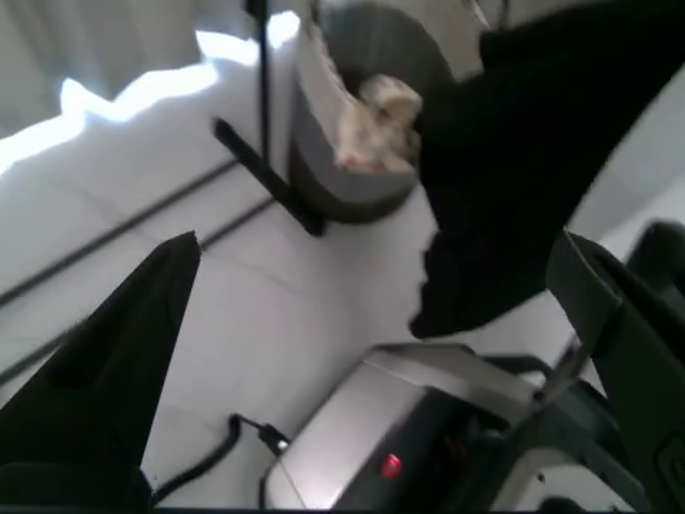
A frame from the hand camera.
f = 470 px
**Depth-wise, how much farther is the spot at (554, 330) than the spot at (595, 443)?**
23.7 inches

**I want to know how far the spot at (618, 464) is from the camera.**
17.5 inches

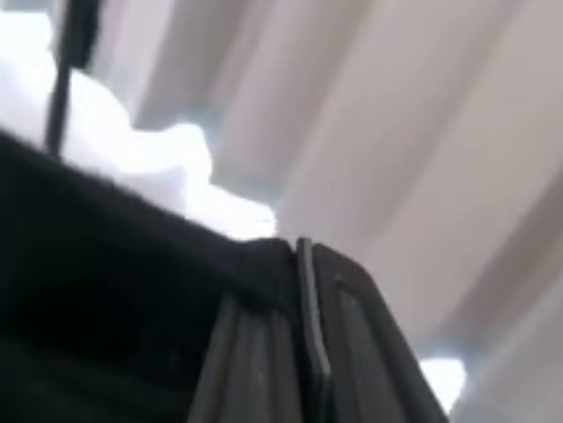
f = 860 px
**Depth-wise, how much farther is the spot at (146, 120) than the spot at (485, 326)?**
11.3 inches

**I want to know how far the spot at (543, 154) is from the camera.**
44.1 inches

